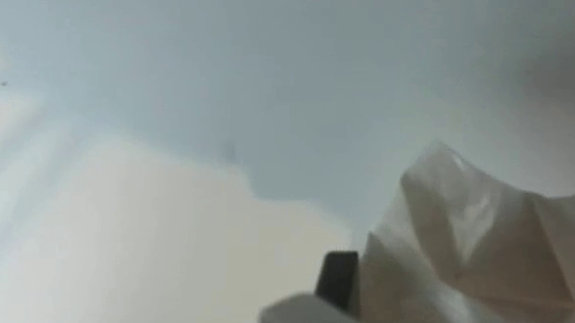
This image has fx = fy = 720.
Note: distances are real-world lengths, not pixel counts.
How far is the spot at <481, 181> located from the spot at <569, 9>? 4.3 cm.
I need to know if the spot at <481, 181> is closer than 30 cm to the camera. Yes.
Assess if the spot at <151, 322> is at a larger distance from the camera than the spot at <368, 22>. Yes.
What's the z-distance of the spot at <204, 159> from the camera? 17.9 cm.
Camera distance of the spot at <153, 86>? 16.8 cm.
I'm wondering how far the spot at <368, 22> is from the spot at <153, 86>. 5.2 cm.
